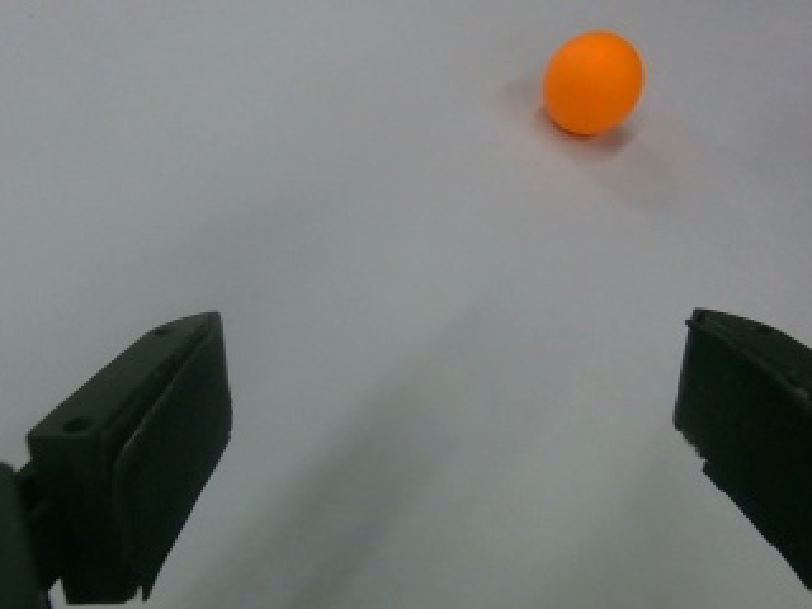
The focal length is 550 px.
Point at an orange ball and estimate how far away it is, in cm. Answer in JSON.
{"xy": [595, 74], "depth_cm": 21.2}
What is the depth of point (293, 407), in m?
0.16
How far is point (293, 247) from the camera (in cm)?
18.8
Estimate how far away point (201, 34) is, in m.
0.25
